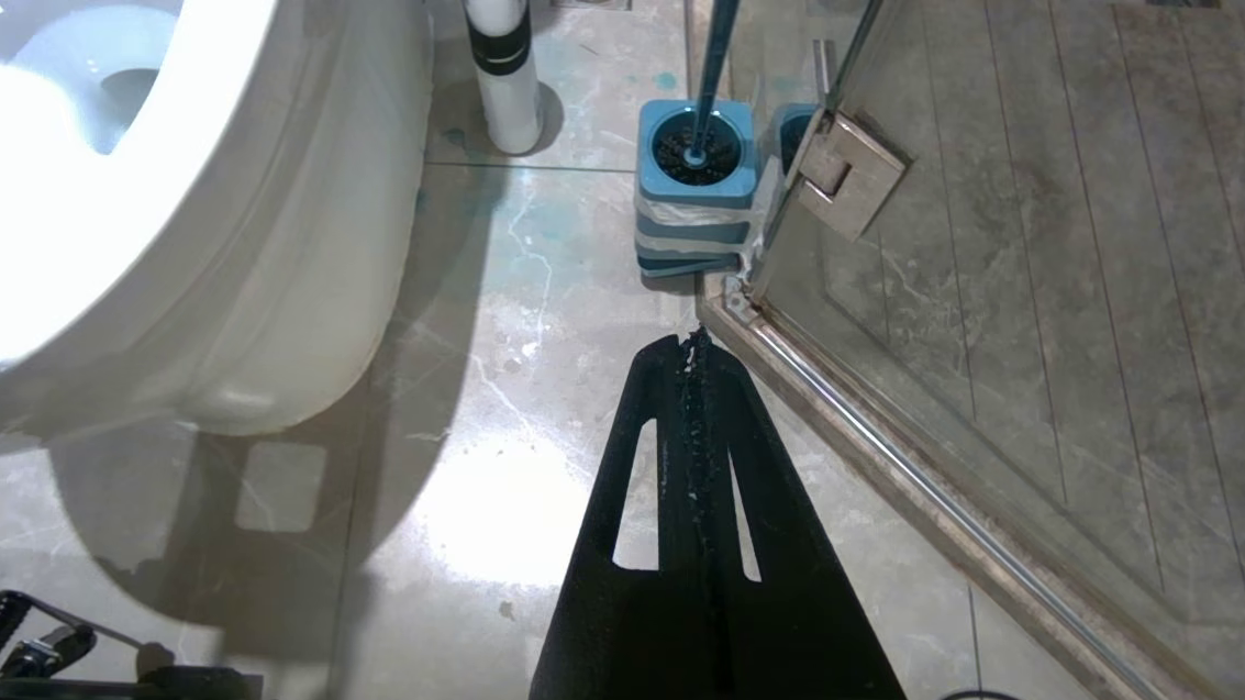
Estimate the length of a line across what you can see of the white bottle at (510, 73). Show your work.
Real span ≈ 5.5 cm
Edges: (478, 79), (535, 70)
Span in pixels = √((535 - 478)² + (79 - 70)²) = 58 px
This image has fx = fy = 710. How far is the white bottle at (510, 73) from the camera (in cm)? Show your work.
Distance from the camera = focal length · real span / span in pixels = 710 · 5.5 / 58 = 67.3 cm
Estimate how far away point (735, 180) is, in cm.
56.7
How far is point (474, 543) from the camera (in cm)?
65.4
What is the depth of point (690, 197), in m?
0.564
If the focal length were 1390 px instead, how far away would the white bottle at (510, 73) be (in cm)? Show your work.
Distance from the camera = focal length · real span / span in pixels = 1390 · 5.5 / 58 = 131.8 cm
